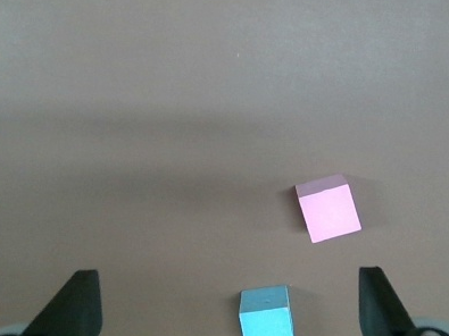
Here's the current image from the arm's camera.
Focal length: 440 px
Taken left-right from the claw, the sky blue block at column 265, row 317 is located 21 millimetres right.
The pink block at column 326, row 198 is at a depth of 522 millimetres.
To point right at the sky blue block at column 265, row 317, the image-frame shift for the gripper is down.
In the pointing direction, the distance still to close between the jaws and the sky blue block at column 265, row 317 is 346 millimetres.
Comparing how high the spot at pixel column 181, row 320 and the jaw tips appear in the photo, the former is lower.
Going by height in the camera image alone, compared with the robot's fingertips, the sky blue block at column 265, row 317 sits lower.
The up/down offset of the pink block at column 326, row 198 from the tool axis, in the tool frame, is 81 millimetres down.
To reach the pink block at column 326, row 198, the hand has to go right.
